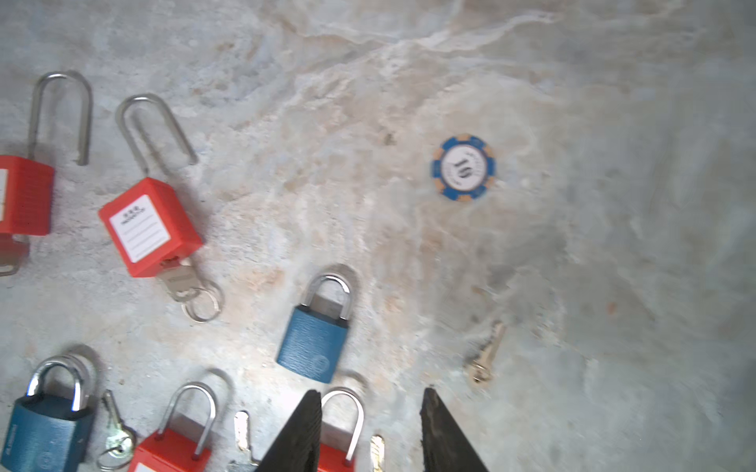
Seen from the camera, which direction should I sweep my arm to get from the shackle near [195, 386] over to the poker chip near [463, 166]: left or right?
right

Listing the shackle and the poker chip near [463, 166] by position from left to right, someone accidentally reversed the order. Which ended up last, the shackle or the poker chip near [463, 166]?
the shackle

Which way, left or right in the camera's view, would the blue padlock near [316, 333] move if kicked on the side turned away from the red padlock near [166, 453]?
left

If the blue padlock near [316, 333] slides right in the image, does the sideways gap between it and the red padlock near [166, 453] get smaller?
no

